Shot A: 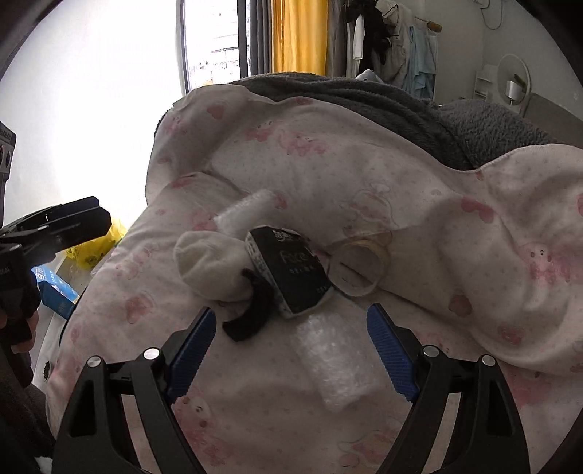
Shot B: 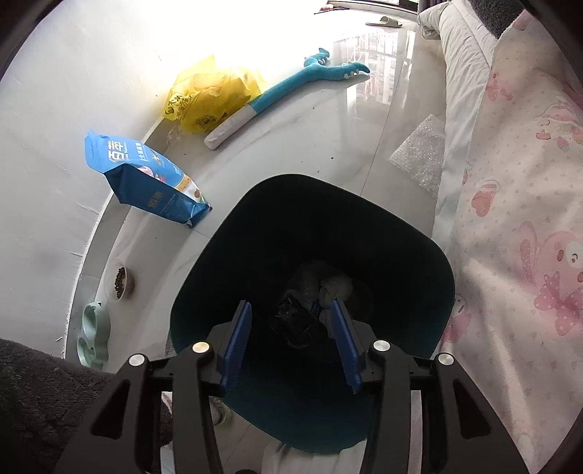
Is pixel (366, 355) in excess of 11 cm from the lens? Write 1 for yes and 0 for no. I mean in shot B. 0
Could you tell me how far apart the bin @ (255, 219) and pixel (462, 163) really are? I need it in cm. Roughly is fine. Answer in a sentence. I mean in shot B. From the bin @ (255, 219) to pixel (462, 163) it is 25 cm.
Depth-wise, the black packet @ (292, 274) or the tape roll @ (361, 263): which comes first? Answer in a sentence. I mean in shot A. Out of the black packet @ (292, 274) and the tape roll @ (361, 263), closest to the camera is the black packet.
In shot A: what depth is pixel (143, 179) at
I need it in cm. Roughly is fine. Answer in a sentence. The depth at pixel (143, 179) is 133 cm.
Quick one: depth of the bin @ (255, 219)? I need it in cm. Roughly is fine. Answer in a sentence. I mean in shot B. The bin @ (255, 219) lies at roughly 23 cm from the camera.
